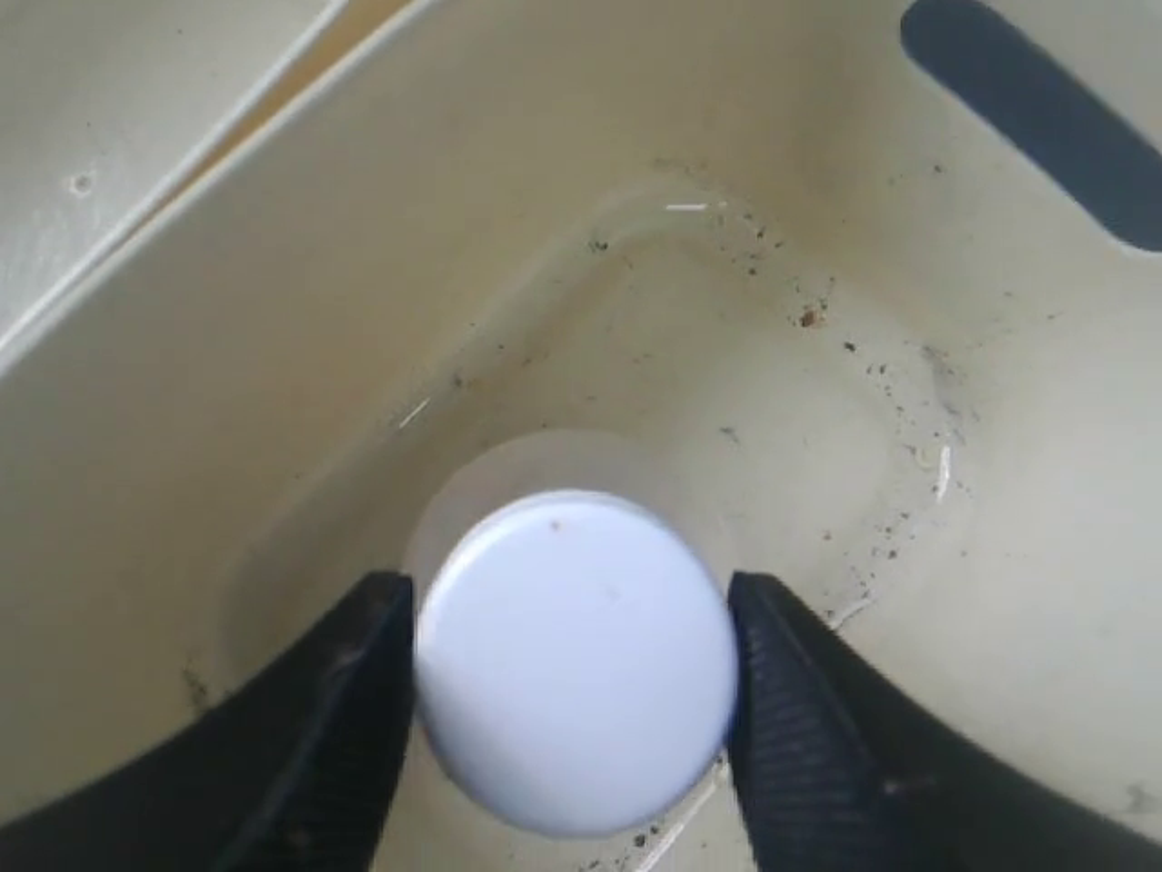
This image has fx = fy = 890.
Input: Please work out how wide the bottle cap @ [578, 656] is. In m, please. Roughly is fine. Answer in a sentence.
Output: That'd be about 0.04 metres.
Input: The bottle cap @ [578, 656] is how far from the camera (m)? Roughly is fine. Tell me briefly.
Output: Estimated at 0.10 metres.
